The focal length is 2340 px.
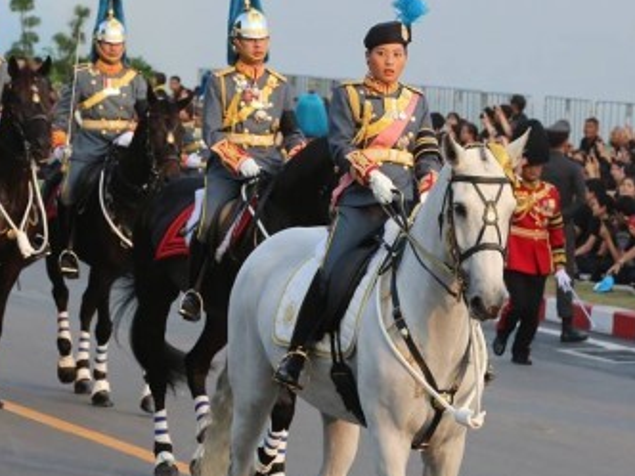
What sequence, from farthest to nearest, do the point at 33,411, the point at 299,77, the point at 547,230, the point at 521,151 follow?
1. the point at 299,77
2. the point at 547,230
3. the point at 33,411
4. the point at 521,151

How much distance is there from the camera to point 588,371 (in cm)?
1784

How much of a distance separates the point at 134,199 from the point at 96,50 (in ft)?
5.09

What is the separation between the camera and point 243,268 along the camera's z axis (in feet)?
33.5

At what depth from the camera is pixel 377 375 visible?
8.84 metres

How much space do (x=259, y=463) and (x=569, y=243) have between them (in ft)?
32.1

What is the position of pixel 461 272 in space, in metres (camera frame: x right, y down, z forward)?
(0.52, 0.13, 8.50)

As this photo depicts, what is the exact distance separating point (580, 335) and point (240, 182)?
7.62 m

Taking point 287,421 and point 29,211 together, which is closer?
point 287,421

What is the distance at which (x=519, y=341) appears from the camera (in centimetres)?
1800

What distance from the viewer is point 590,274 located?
22995 mm

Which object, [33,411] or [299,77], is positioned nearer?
[33,411]

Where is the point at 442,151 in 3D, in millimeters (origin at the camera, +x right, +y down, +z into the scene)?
(457, -314, 8539)

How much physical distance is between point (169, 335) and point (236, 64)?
5.22 m

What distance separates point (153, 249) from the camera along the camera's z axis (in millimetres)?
13389

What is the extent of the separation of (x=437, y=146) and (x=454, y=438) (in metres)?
1.51

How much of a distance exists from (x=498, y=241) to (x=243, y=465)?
77.8 inches

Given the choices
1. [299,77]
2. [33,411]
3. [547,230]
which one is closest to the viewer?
[33,411]

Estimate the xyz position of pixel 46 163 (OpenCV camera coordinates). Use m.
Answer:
(-1.83, -0.50, 15.85)

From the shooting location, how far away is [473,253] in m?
8.35

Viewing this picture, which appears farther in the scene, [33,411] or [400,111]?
[33,411]

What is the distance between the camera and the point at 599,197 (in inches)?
909

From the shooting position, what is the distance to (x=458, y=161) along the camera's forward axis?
848cm
